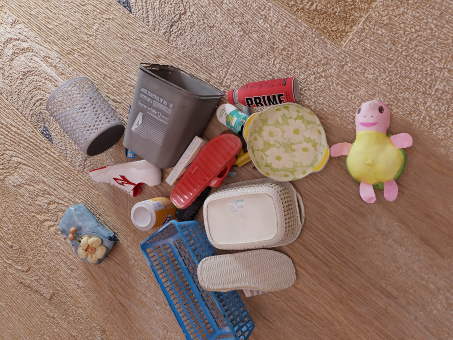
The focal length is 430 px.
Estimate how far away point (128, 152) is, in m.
1.24
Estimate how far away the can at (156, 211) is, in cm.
121.2
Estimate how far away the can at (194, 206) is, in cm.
121.2
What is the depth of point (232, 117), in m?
1.10
